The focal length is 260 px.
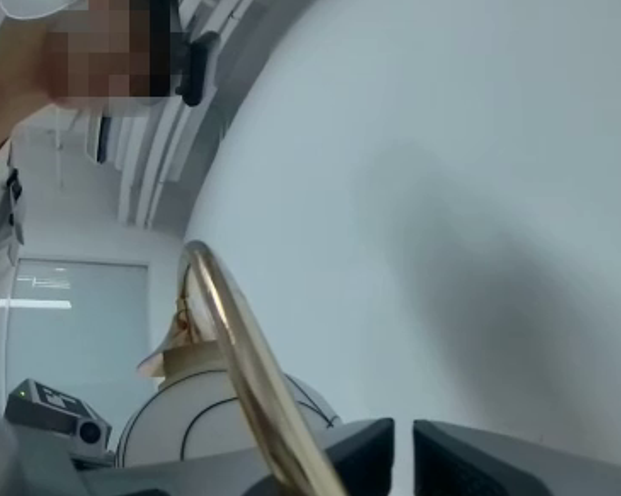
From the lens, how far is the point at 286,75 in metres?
1.140

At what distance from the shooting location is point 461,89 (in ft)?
1.353

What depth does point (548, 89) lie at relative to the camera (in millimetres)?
274

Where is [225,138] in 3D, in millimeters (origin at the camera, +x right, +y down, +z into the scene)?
(-593, -733, 1801)

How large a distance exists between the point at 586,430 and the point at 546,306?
0.612 feet

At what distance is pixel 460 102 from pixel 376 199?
25.6 centimetres

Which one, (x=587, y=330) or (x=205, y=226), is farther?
(x=205, y=226)

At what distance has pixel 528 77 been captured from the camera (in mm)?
305

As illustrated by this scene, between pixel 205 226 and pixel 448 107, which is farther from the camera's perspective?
pixel 205 226

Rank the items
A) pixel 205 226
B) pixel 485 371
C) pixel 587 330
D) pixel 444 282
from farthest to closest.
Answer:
pixel 205 226, pixel 444 282, pixel 485 371, pixel 587 330

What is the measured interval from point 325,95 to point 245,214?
1.912 ft

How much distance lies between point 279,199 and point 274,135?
0.332 m

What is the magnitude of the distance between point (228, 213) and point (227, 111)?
3.441 ft

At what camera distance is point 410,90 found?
1.705 ft

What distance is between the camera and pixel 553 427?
183 mm

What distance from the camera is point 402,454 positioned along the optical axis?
377 millimetres

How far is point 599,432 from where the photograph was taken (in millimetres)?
129

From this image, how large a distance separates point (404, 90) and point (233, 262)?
0.969m

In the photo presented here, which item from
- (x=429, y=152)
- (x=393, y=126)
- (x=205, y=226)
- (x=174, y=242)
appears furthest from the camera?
(x=174, y=242)

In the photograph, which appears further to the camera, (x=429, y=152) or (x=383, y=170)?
(x=383, y=170)

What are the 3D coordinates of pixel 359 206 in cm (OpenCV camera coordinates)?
(10.7, -9.6, 58.3)

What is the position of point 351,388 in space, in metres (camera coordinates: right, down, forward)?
(0.076, 0.311, 0.521)

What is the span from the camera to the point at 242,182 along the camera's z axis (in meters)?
1.286
